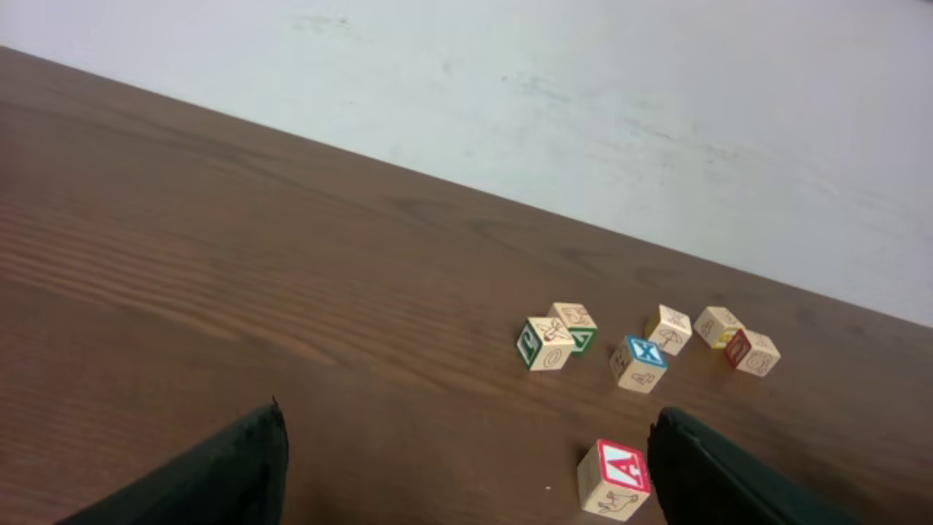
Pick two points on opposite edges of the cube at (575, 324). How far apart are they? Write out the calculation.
True size ≈ 4.2 cm
Edge pixels: (561, 304), (590, 346)
Size in the image = sqrt((590 - 561)^2 + (346 - 304)^2) = 51 px
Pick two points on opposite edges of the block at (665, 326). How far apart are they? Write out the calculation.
True size ≈ 3.7 cm
Edge pixels: (651, 317), (686, 341)
Size in the image = sqrt((686 - 651)^2 + (341 - 317)^2) = 42 px
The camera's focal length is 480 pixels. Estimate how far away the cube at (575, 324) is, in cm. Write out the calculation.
Depth = focal length * true size / size in the image = 480 * 4.2 / 51 = 39.5 cm
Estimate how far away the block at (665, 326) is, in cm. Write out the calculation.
Depth = focal length * true size / size in the image = 480 * 3.7 / 42 = 42.3 cm
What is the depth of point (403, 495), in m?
0.251
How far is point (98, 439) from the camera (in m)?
0.226
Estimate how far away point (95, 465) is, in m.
0.216
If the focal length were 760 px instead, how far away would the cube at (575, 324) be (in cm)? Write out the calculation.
Depth = focal length * true size / size in the image = 760 * 4.2 / 51 = 62.6 cm
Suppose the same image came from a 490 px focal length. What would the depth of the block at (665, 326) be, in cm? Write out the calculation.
Depth = focal length * true size / size in the image = 490 * 3.7 / 42 = 43.2 cm
